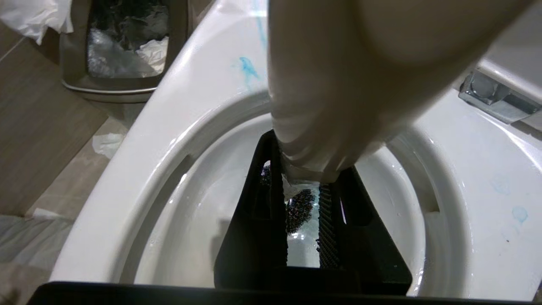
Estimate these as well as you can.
Input: Calculate the distance from the spot at (457, 217) to the spot at (49, 89).
A. 1359 millimeters
B. 659 millimeters
Output: B.
Input: Estimate the camera's range to the spot at (253, 194).
A. 52 millimeters
B. 93 millimeters
Output: B.
Input: What distance separates the spot at (49, 89) from the camera?
A. 709 millimeters
B. 503 millimeters
Output: B.
